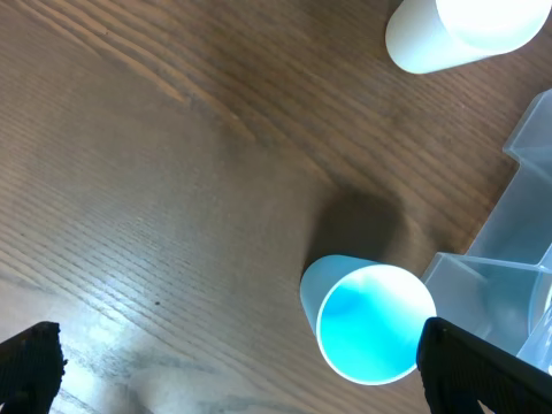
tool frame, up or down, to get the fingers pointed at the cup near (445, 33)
Up
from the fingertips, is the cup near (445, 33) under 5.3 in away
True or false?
False
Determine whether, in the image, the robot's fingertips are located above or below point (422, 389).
Above
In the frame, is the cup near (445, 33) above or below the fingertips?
Above
